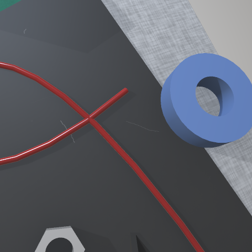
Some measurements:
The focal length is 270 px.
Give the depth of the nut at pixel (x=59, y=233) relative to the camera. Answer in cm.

15.8

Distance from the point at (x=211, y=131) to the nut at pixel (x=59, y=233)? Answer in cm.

12.2

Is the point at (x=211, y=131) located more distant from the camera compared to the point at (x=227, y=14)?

no

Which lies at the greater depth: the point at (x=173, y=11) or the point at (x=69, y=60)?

point at (x=173, y=11)

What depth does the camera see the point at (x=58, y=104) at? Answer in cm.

19.3

